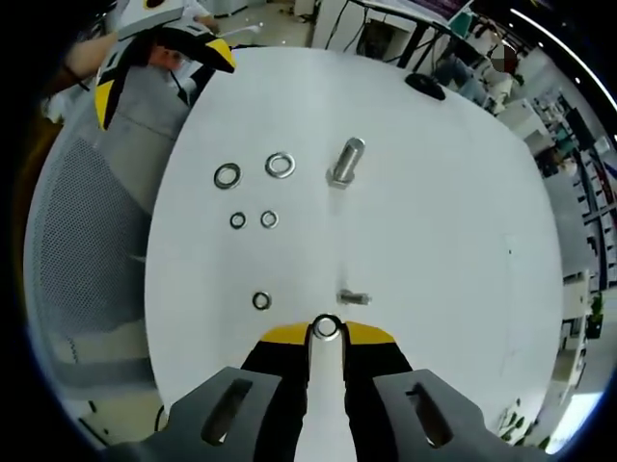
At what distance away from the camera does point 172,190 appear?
203 mm

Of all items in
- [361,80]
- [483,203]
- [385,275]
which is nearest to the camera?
[385,275]

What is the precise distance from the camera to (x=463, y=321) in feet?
0.716

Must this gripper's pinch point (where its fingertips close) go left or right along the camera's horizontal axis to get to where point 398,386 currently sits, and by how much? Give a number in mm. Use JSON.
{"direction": "right", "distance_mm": 24}

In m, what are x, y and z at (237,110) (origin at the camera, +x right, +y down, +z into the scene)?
(-0.119, -0.184, 0.248)

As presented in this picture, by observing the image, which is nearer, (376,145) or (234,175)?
(234,175)

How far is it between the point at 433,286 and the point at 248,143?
300mm

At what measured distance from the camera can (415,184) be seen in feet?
0.853

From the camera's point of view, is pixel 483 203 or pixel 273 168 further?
pixel 483 203

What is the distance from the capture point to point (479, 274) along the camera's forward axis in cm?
24.3

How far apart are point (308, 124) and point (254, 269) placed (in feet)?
0.669

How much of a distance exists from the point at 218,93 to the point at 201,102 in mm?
32

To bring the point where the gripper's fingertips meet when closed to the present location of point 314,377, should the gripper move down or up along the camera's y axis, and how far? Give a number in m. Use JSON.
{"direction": "down", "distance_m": 0.092}

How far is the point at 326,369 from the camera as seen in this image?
0.181 metres

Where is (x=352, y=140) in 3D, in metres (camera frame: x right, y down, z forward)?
(0.034, -0.089, 0.178)

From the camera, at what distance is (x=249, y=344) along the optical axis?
0.176 m

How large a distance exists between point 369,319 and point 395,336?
42mm

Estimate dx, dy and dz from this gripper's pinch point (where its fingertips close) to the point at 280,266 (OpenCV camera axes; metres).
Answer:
(-0.042, -0.028, 0.077)

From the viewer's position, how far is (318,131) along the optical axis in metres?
0.256

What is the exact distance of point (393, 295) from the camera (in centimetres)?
21.3

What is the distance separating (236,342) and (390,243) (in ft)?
0.667

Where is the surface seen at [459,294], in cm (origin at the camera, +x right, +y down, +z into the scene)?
(20.1, 8.7, 22.8)

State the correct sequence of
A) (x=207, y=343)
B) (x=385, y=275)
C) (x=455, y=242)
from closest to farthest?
(x=207, y=343) < (x=385, y=275) < (x=455, y=242)

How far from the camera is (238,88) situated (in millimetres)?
263

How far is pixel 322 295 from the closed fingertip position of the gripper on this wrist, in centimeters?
7.6

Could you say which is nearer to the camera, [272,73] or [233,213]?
[233,213]

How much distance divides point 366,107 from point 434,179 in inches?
6.42
